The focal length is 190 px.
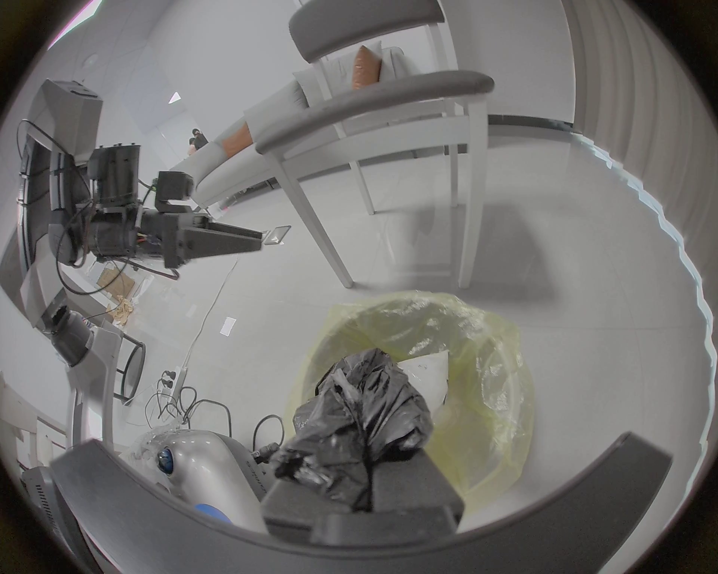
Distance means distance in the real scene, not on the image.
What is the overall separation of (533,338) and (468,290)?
195mm

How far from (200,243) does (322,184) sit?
1240 millimetres

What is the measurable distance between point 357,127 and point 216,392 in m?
0.82

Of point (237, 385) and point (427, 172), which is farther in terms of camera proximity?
point (427, 172)

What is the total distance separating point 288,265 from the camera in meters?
0.77

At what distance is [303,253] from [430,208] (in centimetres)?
53.8

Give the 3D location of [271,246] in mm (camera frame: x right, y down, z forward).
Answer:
(-438, -207, 916)

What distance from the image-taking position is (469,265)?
0.40 metres

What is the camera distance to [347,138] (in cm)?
24.6

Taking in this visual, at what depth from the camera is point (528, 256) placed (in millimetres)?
439

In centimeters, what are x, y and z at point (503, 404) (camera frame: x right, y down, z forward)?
(13.8, 11.2, 14.0)

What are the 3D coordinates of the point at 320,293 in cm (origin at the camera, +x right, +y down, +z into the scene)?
(-12.3, 1.8, 62.1)

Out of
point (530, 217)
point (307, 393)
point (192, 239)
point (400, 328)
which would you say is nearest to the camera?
point (192, 239)

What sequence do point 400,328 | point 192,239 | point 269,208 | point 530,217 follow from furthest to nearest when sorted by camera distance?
point 269,208, point 530,217, point 400,328, point 192,239

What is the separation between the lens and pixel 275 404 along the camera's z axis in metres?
0.44

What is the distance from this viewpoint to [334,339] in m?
0.24

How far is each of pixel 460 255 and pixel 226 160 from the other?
103.58 inches

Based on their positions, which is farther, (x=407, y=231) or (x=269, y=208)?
(x=269, y=208)

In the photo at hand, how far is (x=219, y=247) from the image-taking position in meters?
0.14

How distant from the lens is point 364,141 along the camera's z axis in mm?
244

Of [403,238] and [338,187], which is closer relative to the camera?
[403,238]

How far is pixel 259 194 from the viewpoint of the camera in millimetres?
1636

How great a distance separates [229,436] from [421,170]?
1357mm
